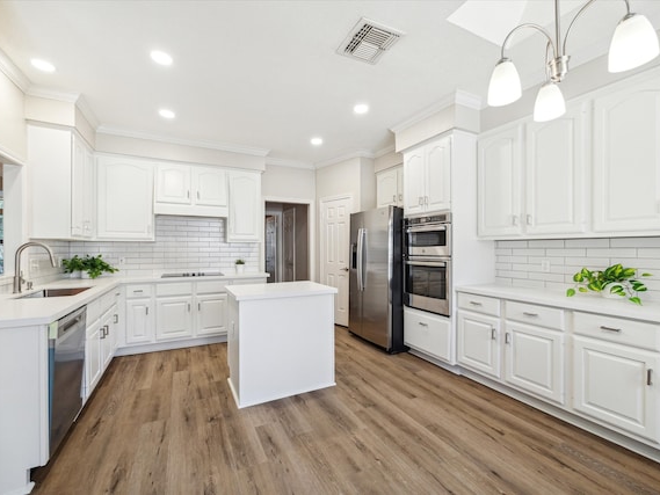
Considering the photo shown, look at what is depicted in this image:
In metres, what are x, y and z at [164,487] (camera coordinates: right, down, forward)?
(-0.87, 1.25, 1.57)

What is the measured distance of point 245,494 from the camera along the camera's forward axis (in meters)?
1.54

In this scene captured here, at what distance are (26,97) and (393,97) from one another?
10.9ft

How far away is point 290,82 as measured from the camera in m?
2.67

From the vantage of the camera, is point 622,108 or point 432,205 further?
point 432,205

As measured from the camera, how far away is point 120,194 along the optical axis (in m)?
3.59

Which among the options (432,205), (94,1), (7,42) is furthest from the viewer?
(432,205)

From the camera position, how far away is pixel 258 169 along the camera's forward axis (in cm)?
441

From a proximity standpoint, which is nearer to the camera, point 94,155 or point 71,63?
point 71,63

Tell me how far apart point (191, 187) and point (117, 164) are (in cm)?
85

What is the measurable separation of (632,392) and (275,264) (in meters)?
5.72

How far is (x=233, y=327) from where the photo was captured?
8.38 feet

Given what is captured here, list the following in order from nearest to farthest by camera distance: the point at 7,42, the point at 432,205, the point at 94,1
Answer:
the point at 94,1 < the point at 7,42 < the point at 432,205

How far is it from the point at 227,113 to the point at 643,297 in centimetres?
388

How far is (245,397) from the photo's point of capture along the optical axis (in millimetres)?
2376

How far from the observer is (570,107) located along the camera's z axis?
2.44 m

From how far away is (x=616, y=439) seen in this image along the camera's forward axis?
6.61ft

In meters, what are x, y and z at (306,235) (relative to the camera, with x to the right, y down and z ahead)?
(-0.43, -0.21, 5.43)

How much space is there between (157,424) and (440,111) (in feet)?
11.9

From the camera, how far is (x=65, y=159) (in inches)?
110

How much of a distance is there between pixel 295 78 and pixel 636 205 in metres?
2.64

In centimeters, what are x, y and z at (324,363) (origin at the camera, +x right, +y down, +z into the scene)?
(-6, 102, 271)

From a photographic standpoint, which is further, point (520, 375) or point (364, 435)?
point (520, 375)
